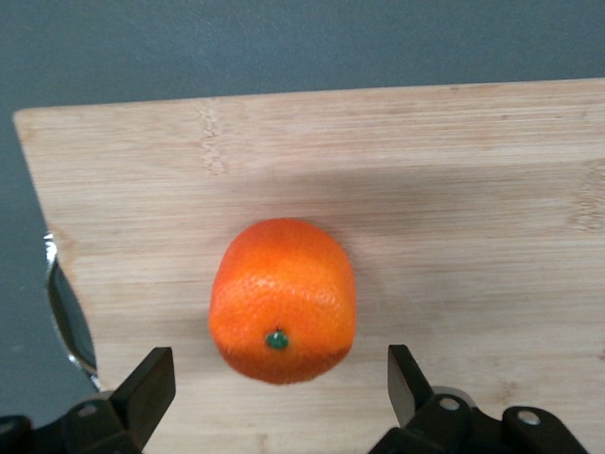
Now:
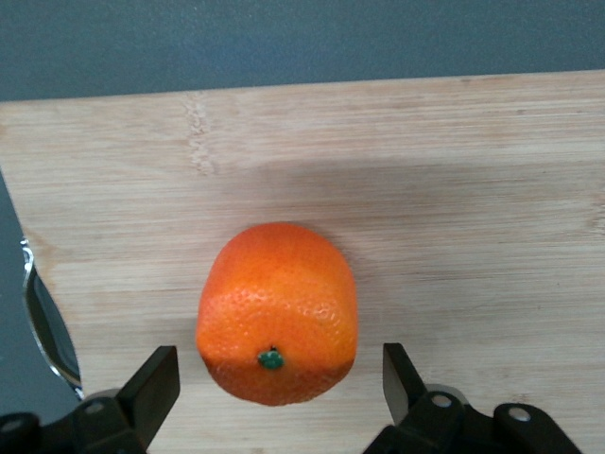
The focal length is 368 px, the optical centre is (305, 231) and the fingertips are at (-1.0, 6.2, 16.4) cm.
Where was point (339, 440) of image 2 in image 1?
[340, 426]
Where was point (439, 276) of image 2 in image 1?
[431, 269]
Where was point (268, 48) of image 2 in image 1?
[275, 59]
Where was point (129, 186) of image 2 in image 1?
[146, 185]
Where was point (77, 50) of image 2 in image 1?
[100, 61]
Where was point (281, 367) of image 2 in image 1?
[286, 347]
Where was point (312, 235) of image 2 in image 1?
[314, 229]
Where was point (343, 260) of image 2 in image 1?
[343, 253]
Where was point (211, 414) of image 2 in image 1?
[218, 401]
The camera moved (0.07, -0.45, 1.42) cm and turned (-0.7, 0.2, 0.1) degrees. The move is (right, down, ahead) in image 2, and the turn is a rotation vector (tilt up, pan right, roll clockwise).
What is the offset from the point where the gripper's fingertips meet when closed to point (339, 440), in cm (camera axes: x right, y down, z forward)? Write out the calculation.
Same point in image 1: (340, 426)
Lens distortion: small
Corrected for the turn = (340, 426) rotated by (0.7, -0.2, -0.1) degrees = (339, 420)
Shift in y = 420 − 440 = -20 px
Pixels from centre = 420 − 231 = 189 px
Depth = (focal length × move down − pixels from centre × move ahead) ÷ shift = (368 × (-0.45) − 189 × 1.42) ÷ (-20) = (-165.6 − 268.38) ÷ (-20) = -433.98 ÷ (-20) = 21.7 cm
Right of the camera ≈ 2.1 cm
Down from the camera ≈ 12.5 cm
Offset = (right, down, depth) − fingertips = (2.1, 12.5, 21.7) − (-1.0, 6.2, 16.4) = (3.1, 6.3, 5.3) cm
If I closed now, would that point be between the fingertips? no
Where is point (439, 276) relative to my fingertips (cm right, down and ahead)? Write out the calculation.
Same point in image 1: (431, 269)
Lens distortion: small
Corrected for the turn = (431, 269) rotated by (0.7, -0.2, -0.1) degrees = (429, 264)
Shift in y = 264 − 276 = -12 px
Pixels from centre = 264 − 231 = 33 px
Depth = (focal length × move down − pixels from centre × move ahead) ÷ shift = (368 × (-0.45) − 33 × 1.42) ÷ (-12) = (-165.6 − 46.86) ÷ (-12) = -212.46 ÷ (-12) = 17.7 cm
Right of the camera = (x − centre x) × depth ÷ focal length = (439 − 305) × 17.7 ÷ 368 = 6.4 cm
Down from the camera = (y − centre y) × depth ÷ focal length = (276 − 231) × 17.7 ÷ 368 = 2.2 cm
Offset = (right, down, depth) − fingertips = (6.4, 2.2, 17.7) − (-1.0, 6.2, 16.4) = (7.4, -4.0, 1.3) cm
If I closed now, would that point be between the fingertips? no
